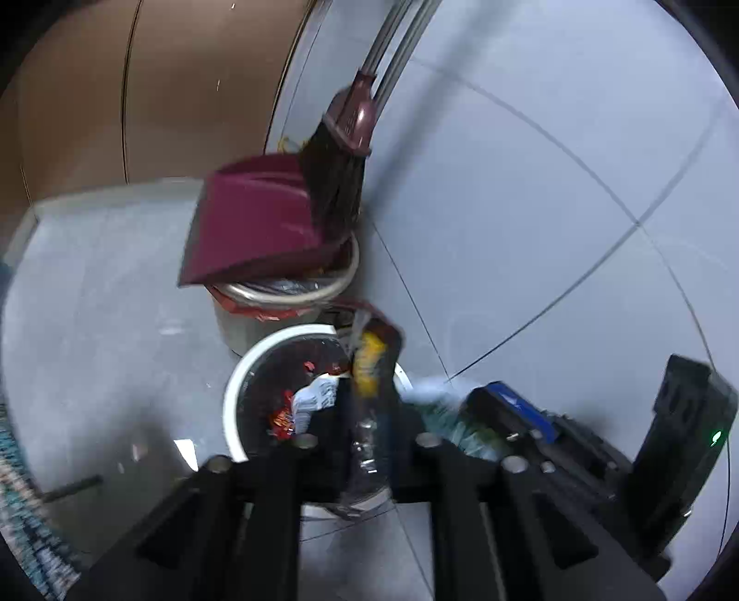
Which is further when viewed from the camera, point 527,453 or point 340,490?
point 527,453

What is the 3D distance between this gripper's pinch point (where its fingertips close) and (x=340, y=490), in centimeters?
6.8

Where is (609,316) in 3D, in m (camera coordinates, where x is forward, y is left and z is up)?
(0.178, -0.211, -0.005)

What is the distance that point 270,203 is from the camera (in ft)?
1.366

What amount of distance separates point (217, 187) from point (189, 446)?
474 mm

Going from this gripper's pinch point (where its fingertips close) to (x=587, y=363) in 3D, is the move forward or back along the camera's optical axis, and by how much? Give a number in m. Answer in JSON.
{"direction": "forward", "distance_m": 0.068}

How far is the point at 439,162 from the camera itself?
0.341 metres

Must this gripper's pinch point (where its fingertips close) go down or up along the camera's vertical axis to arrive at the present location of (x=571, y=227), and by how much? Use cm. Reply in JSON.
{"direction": "up", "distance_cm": 11.1}

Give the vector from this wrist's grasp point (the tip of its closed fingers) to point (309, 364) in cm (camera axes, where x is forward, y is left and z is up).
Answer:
(27.4, 8.2, -4.3)

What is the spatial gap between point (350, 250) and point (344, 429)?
40.2 centimetres

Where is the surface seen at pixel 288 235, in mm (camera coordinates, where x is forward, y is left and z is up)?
(375, 107, 104)

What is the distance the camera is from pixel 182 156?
0.604 metres

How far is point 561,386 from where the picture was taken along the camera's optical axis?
8.78 inches

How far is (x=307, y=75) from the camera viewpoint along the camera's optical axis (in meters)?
0.429

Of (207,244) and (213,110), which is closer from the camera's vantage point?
(207,244)

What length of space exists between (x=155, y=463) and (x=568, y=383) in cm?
64.8

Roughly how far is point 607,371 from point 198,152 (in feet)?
3.189

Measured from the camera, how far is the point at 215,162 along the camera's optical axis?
67.8 centimetres

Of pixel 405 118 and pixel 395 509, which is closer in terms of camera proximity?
pixel 405 118

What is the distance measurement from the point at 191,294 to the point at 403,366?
517 millimetres

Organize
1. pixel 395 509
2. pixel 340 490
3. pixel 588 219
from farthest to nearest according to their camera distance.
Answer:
1. pixel 395 509
2. pixel 588 219
3. pixel 340 490

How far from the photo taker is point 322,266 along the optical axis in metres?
0.409

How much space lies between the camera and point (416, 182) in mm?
386

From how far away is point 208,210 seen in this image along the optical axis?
0.371 metres

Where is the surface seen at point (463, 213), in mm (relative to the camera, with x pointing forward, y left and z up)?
(319, -120, 119)

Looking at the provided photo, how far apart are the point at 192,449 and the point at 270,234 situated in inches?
16.65

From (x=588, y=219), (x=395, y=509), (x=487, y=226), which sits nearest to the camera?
(x=588, y=219)
